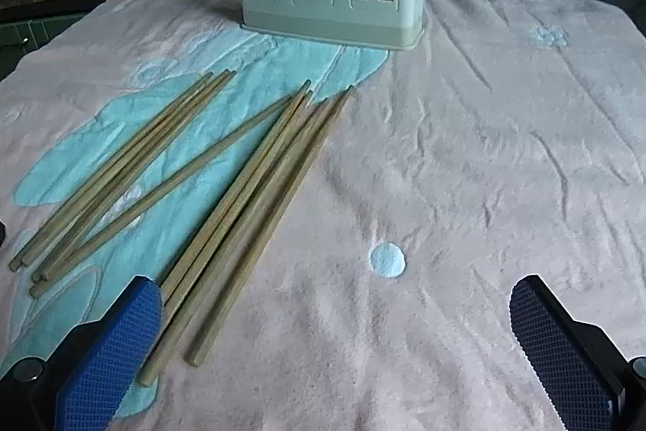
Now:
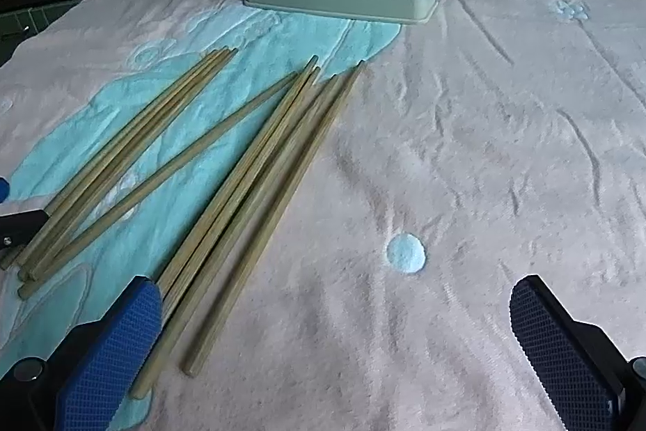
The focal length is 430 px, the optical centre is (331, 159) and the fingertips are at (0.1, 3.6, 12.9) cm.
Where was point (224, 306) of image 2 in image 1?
[225, 302]
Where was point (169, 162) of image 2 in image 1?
[173, 175]
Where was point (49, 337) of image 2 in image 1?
[57, 333]
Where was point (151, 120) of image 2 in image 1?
[156, 135]
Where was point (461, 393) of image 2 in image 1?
[436, 382]
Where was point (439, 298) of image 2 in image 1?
[416, 299]
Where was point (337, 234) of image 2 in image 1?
[327, 242]
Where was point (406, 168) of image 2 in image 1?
[389, 185]
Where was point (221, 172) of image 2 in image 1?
[222, 184]
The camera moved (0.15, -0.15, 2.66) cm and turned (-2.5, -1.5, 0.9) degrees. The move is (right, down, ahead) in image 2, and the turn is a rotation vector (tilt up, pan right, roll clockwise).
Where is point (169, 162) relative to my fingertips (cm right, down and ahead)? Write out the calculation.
Same point in image 1: (173, 175)
Lens distortion: small
Without the rotation = (173, 175) rotated by (2.5, 1.5, -0.9) degrees = (186, 159)
Disparity in x = 186 − 169 = 17 px
Pixels from centre = 186 − 331 = -145 px
Depth = (focal length × move right − pixels from centre × move ahead) ÷ disparity = (430 × 0.15 − (-145) × 2.66) ÷ 17 = (64.5 − (-385.7)) ÷ 17 = 450.2 ÷ 17 = 26.5 cm
Right of the camera ≈ -10.5 cm
Down from the camera ≈ 0.2 cm
From the fingertips = (right, down, depth) − fingertips = (-10.5, 0.2, 26.5) − (0.1, 3.6, 12.9) = (-10.6, -3.4, 13.6) cm
Between the fingers? no
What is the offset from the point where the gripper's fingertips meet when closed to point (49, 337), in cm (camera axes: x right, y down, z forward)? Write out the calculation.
Same point in image 1: (57, 333)
Lens distortion: too large to triangulate
Depth by eye ≈ 17.5 cm
Right of the camera ≈ -14.8 cm
Down from the camera ≈ 9.3 cm
From the fingertips = (right, down, depth) − fingertips = (-14.8, 9.3, 17.5) − (0.1, 3.6, 12.9) = (-14.9, 5.7, 4.6) cm
Between the fingers? no
